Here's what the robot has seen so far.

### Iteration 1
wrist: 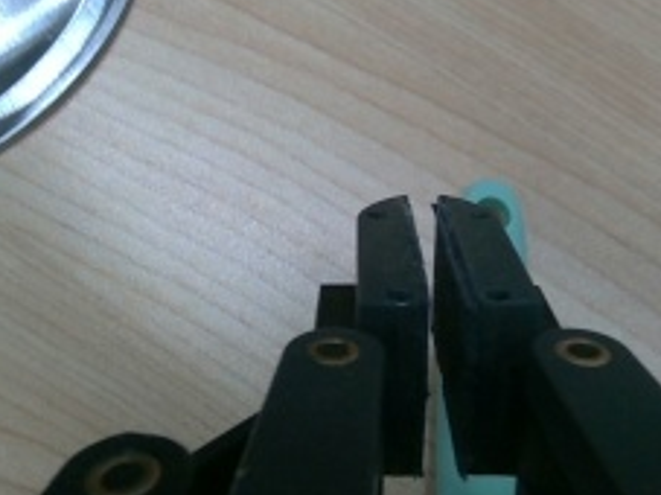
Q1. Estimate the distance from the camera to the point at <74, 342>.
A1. Roughly 13.5 cm from the viewpoint.

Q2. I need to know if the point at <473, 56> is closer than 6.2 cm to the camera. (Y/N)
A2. N

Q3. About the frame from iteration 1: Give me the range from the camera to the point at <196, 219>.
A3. Roughly 14.2 cm.


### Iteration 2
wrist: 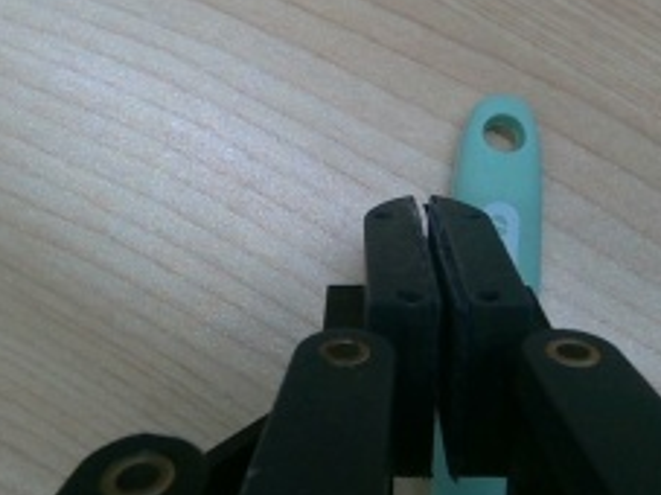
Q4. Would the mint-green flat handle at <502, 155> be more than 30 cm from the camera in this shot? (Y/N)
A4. N

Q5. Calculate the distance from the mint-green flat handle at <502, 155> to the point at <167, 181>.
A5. I'd say 6.3 cm.


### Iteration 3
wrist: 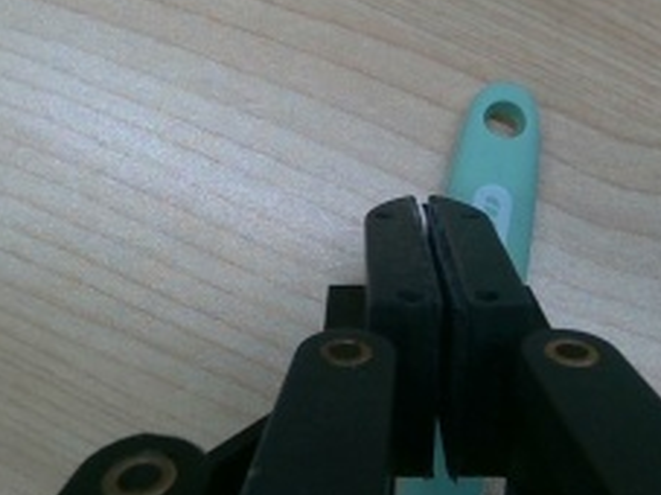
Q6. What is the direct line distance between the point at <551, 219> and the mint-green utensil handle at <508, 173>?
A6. Roughly 2.0 cm.

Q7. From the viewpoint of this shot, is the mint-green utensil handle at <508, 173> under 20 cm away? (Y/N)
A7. Y


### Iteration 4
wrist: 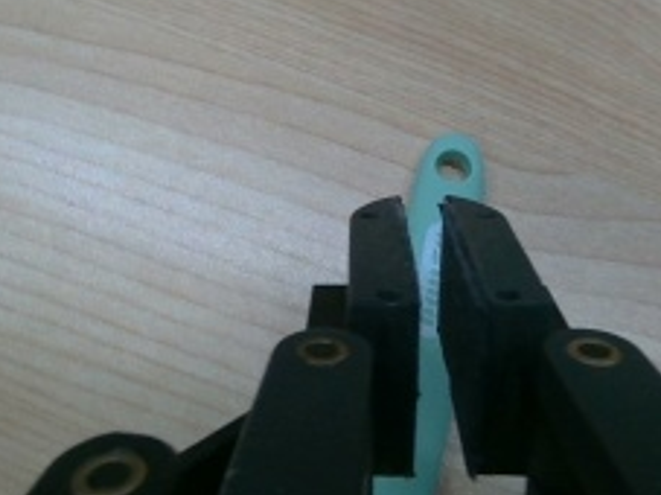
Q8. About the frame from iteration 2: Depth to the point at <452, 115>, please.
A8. 12.4 cm from the camera.

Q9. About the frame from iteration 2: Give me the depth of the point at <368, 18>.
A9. Roughly 12.8 cm.

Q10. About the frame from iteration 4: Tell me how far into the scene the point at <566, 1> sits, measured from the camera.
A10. Looks like 15.7 cm.

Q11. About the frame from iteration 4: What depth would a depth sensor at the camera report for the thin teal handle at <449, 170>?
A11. 14.8 cm or so.

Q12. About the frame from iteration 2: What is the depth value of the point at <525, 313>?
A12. Somewhere near 7.3 cm.

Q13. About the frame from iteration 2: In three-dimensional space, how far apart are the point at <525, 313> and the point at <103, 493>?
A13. 4.7 cm

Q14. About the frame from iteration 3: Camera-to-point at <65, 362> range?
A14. 12.0 cm from the camera.

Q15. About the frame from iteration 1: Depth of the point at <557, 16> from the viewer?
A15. The point at <557, 16> sits about 15.7 cm away.

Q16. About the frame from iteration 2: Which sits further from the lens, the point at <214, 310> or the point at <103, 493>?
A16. The point at <214, 310> is deeper.

